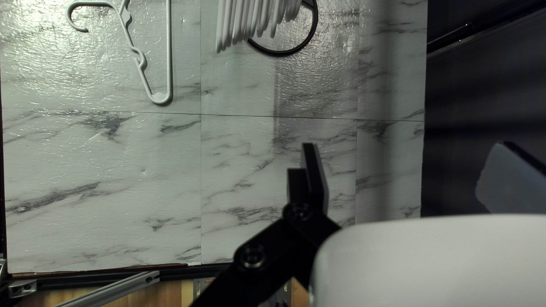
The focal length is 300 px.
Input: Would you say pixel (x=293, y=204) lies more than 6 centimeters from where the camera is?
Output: Yep.
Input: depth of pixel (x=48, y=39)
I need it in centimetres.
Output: 49.2 centimeters.
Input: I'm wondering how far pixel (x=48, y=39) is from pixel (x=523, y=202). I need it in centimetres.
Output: 63.3 centimeters.
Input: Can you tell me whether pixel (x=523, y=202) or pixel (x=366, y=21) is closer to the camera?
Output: Pixel (x=523, y=202).
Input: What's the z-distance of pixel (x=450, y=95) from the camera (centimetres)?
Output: 71.6 centimeters.
